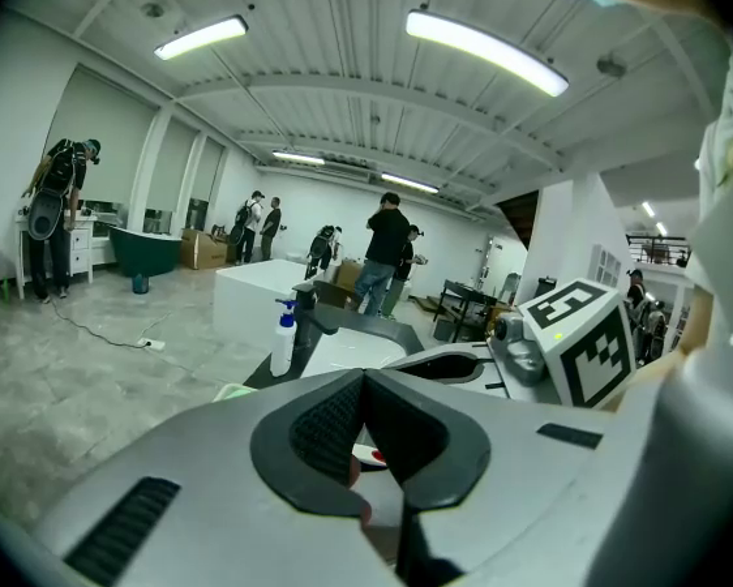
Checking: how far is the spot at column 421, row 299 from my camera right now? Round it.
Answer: The camera is 455 cm from the spot at column 421, row 299.
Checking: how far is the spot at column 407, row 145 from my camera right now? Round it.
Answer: The camera is 267 cm from the spot at column 407, row 145.
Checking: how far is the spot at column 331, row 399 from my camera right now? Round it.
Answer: The camera is 8 cm from the spot at column 331, row 399.
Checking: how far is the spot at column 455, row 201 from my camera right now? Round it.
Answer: The camera is 405 cm from the spot at column 455, row 201.
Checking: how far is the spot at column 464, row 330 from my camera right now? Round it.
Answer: The camera is 296 cm from the spot at column 464, row 330.
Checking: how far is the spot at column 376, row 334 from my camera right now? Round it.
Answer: The camera is 78 cm from the spot at column 376, row 334.
